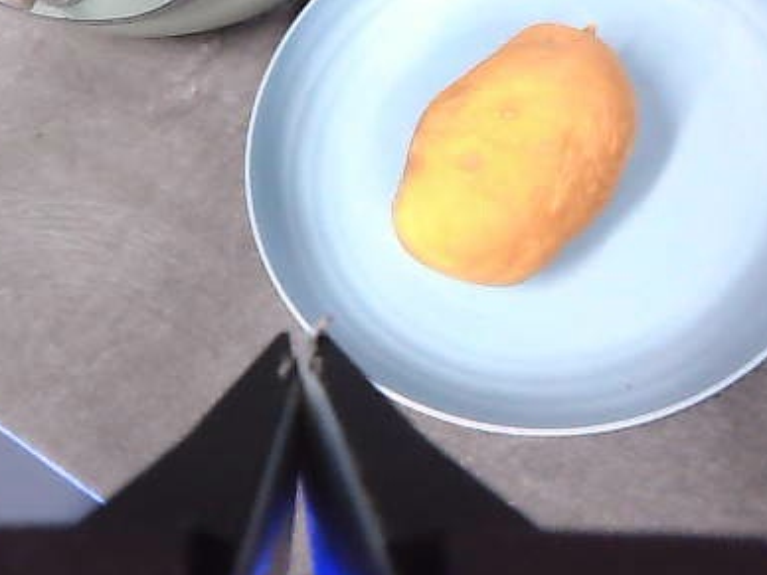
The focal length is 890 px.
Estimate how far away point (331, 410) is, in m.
0.104
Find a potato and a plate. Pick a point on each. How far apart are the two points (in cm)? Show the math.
Potato: at (516, 157), depth ≈ 26.6 cm
Plate: at (718, 240), depth ≈ 29.3 cm
Offset in the image plane ≈ 7.7 cm
Depth offset = 29.3 − 26.6 = 2.7 cm
Total distance = √(offset in the image plane² + depth offset²) = √(7.7² + 2.7²) = 8.2 cm
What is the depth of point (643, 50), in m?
0.324
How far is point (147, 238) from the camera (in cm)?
36.1
